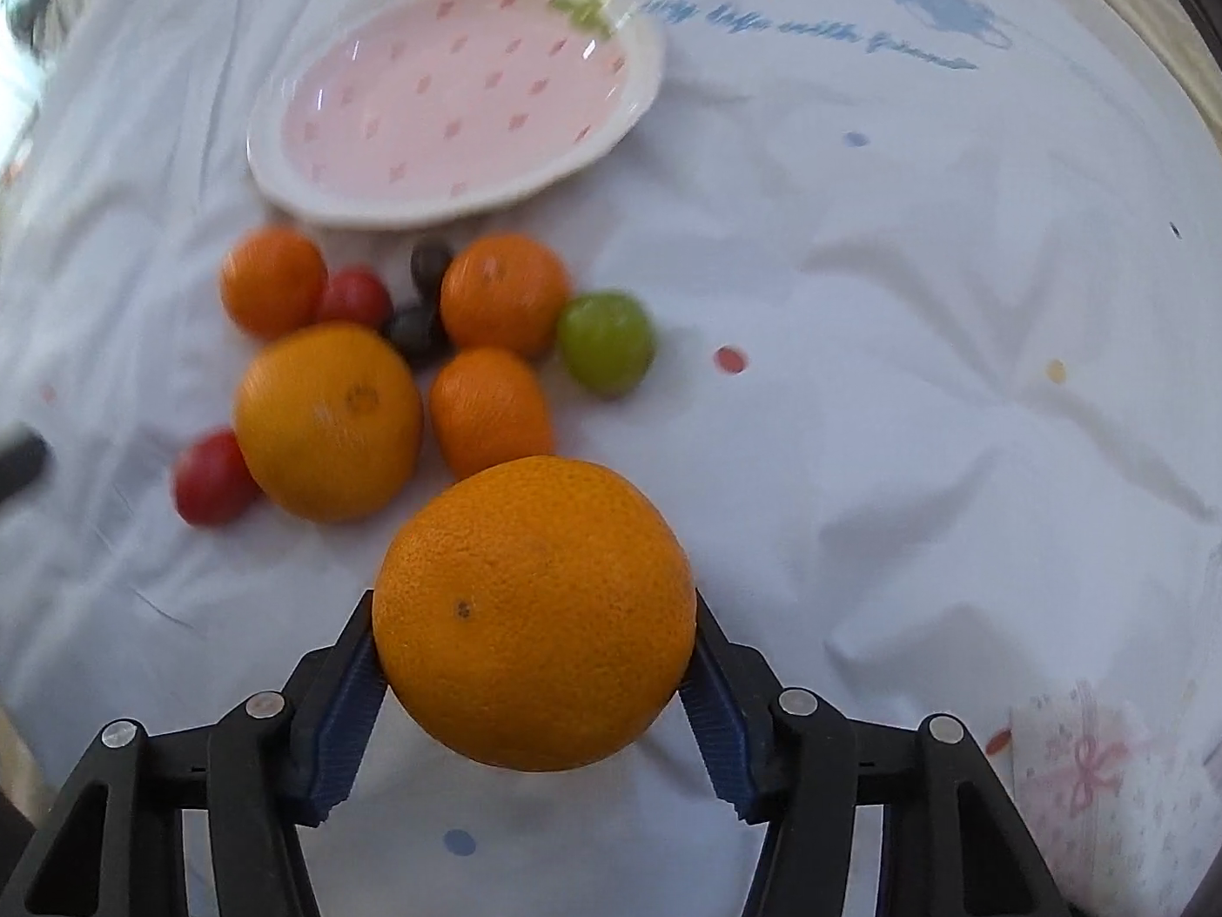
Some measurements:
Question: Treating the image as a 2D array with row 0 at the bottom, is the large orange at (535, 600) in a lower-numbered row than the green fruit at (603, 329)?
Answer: Yes

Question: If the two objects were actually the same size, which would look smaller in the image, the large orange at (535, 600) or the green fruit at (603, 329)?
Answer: The green fruit

